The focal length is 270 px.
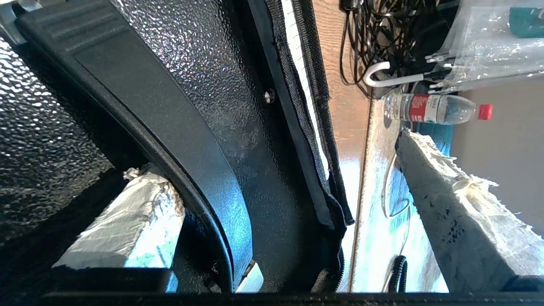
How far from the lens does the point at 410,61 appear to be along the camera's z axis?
0.497 metres

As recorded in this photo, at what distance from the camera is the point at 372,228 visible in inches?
27.57

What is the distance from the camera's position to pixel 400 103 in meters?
0.538

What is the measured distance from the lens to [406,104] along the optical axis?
1.750 ft

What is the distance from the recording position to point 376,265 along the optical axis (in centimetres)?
81.7

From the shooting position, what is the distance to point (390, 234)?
81.2 cm

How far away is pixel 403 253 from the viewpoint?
3.058 ft

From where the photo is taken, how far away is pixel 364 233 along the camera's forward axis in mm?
672

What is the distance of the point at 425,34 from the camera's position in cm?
48.2
